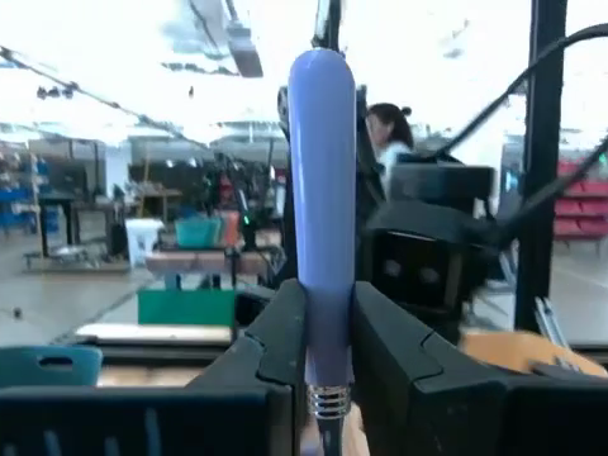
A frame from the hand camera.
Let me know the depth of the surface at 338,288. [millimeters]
approx. 96 millimeters
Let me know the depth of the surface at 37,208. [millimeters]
approx. 5018 millimeters
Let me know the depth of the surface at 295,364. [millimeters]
approx. 64 millimeters
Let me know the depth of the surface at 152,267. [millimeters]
approx. 1641 millimeters
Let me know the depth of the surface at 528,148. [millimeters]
approx. 602 millimeters
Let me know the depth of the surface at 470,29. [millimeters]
approx. 4022 millimeters
